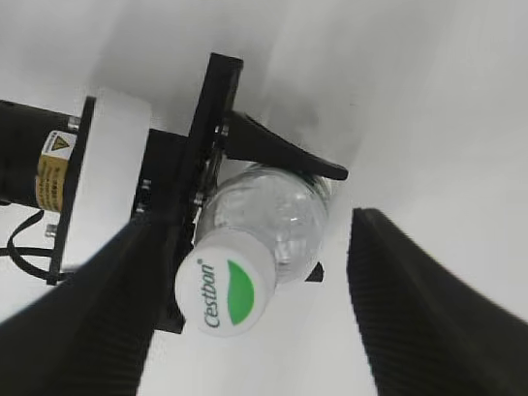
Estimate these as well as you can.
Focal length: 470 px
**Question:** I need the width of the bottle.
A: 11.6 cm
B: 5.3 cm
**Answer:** B

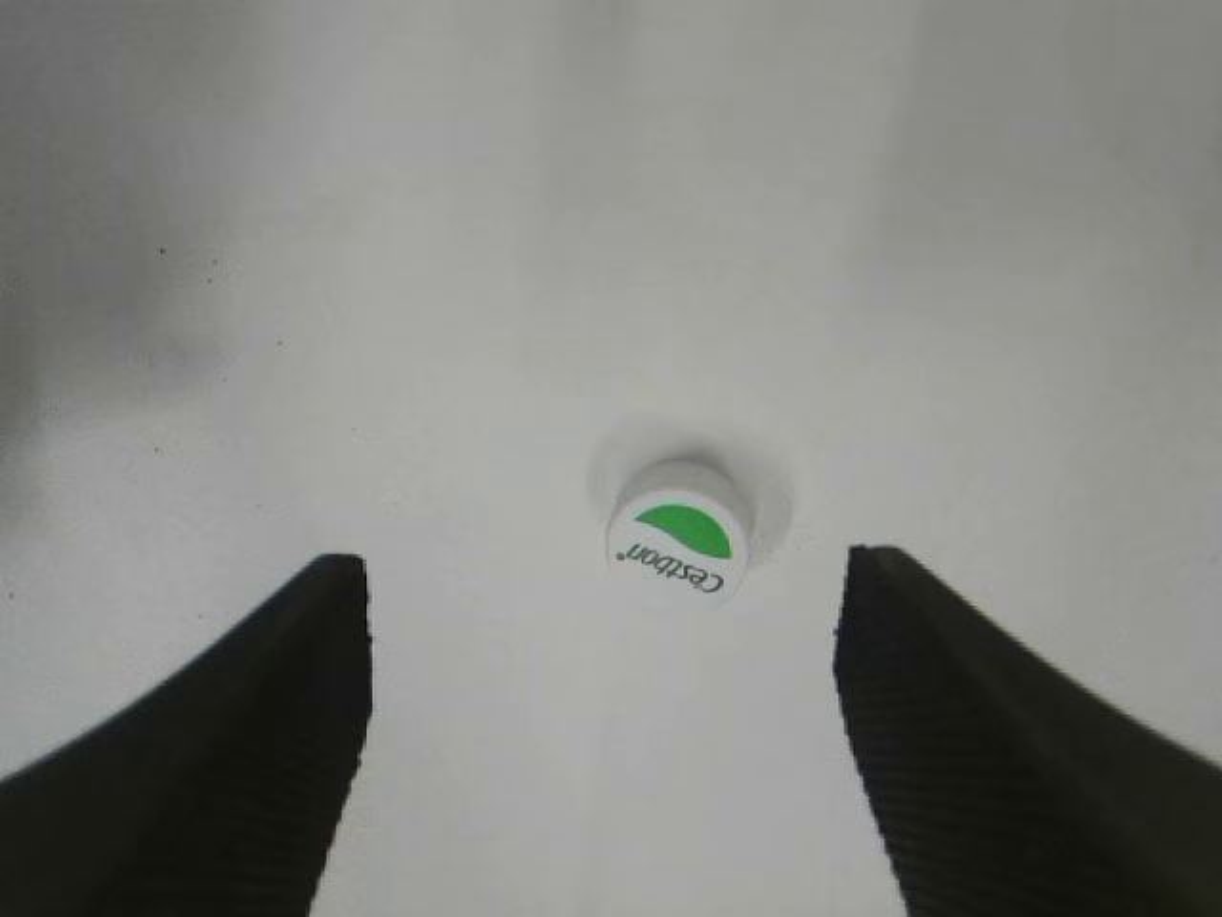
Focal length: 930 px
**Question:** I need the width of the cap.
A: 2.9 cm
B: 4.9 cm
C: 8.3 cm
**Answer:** A

